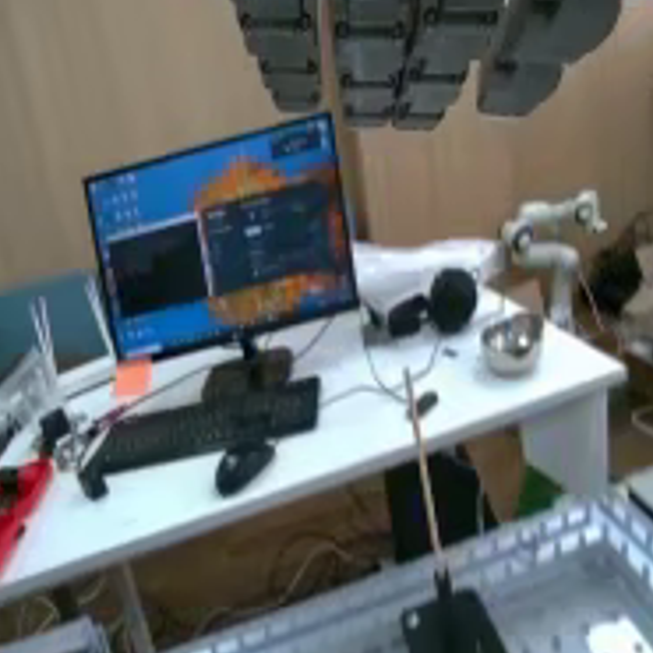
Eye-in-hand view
<question>Quick one: depth of the spot at pixel x=527, y=195? (Unit: m) A rough figure will do. Leave out the unit.</question>
<answer>2.9</answer>
<question>How much distance separates the camera from the spot at pixel x=319, y=375? (Unit: m) A rough figure will do. Leave out the unit.</question>
<answer>1.0</answer>
<question>Is the spot at pixel x=354, y=531 farther from the camera than the spot at pixel x=132, y=26?</question>
<answer>nope</answer>
